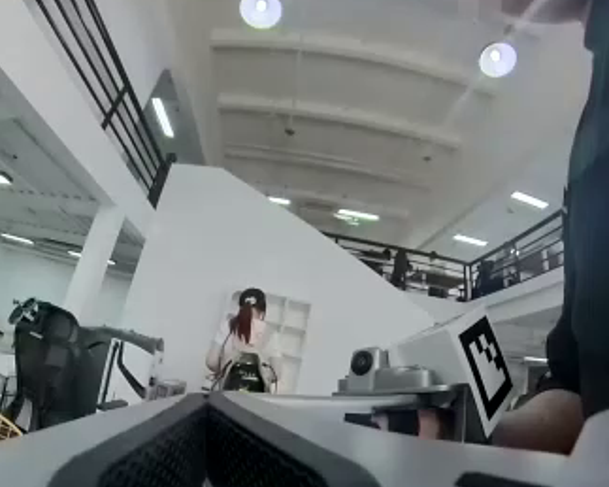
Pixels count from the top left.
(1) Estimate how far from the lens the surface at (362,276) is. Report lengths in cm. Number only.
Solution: 380
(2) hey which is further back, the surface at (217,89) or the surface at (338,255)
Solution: surface at (217,89)
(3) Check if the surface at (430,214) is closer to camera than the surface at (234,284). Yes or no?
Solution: no
